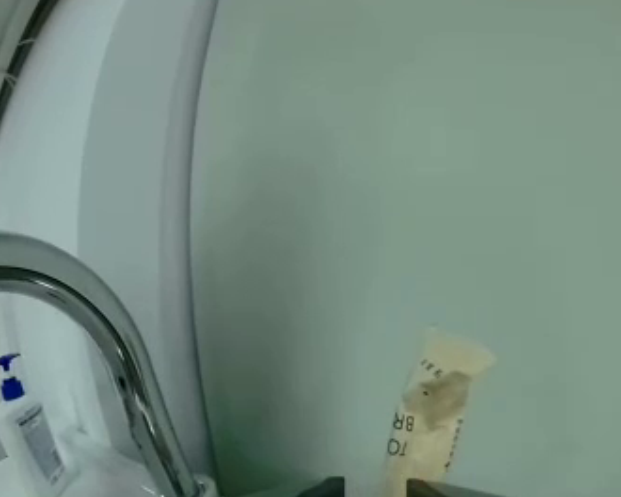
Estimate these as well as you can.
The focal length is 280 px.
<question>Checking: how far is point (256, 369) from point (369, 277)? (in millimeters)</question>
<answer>Estimated: 195 millimeters.</answer>
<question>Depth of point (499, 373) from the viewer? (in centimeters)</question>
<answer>About 20.9 centimeters from the camera.</answer>
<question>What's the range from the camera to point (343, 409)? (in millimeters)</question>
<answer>Point (343, 409) sits about 286 millimeters away.</answer>
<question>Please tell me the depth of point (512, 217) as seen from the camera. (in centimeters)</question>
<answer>22.8 centimeters or so.</answer>
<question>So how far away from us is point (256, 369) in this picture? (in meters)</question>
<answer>I'd estimate 0.354 meters.</answer>
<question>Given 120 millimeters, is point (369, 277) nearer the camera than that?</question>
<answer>No</answer>
